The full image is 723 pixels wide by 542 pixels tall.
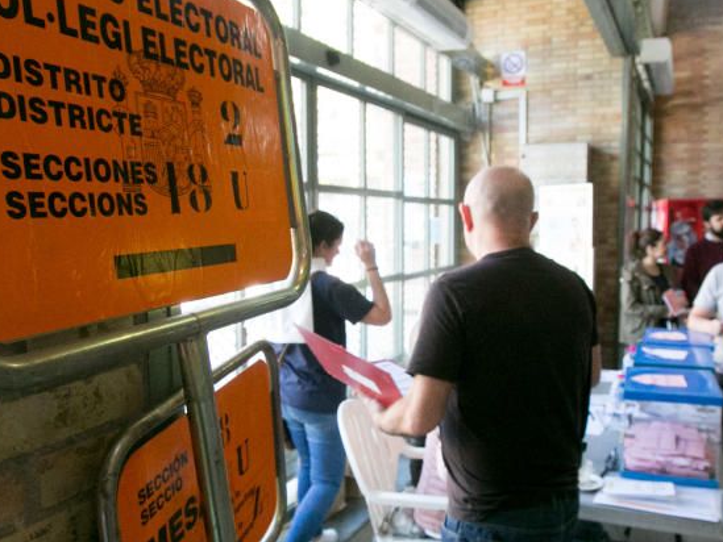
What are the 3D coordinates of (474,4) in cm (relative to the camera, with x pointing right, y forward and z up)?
(133, 756, 308)

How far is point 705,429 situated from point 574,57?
5.67m

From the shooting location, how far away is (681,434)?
7.74ft

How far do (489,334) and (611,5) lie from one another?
14.3 ft

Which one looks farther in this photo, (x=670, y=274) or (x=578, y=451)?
(x=670, y=274)

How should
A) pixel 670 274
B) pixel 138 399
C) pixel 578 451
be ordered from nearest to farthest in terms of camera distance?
pixel 138 399 → pixel 578 451 → pixel 670 274

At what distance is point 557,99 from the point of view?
23.8 ft

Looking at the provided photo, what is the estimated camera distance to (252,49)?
900mm

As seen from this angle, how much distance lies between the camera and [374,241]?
602 centimetres

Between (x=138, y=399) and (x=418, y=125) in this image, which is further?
(x=418, y=125)

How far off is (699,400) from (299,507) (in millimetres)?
1829

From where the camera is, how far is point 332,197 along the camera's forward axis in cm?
518

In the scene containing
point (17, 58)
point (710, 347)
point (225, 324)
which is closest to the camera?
point (17, 58)

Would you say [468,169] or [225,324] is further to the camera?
[468,169]

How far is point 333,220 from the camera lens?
3.05 m

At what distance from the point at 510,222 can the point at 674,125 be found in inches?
351

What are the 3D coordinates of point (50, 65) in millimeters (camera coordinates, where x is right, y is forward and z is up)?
(-277, 620, 185)

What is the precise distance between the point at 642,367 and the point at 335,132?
3.11 meters

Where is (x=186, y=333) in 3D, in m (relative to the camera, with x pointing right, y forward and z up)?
(-0.19, 0.73, -0.07)

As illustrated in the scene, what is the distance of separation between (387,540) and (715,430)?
4.52 ft

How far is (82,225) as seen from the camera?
63 cm

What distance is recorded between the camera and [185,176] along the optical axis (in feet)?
2.43

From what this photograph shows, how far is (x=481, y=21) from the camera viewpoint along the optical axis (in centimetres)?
756
